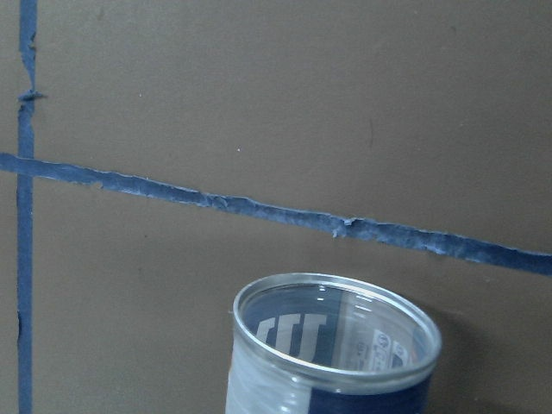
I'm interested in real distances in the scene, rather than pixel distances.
Q: How far is point (199, 85) from point (251, 275)?
A: approximately 9.3 centimeters
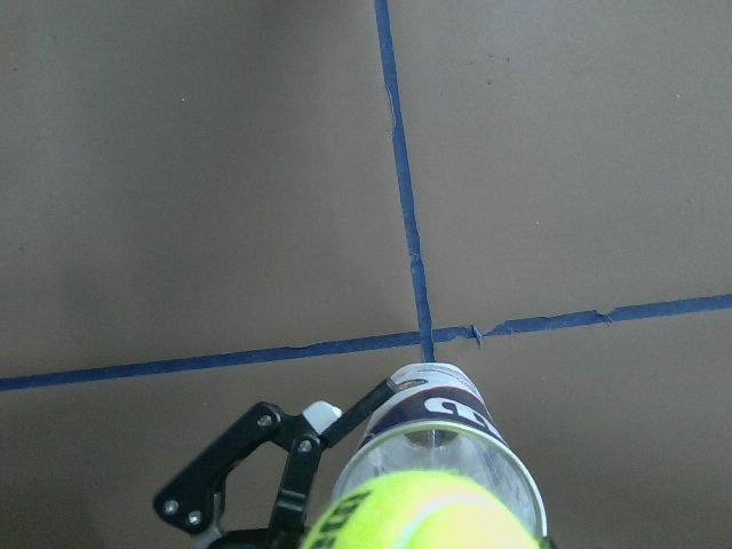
Q: How far is point (480, 40) from point (257, 500)?
A: approximately 39.3 centimeters
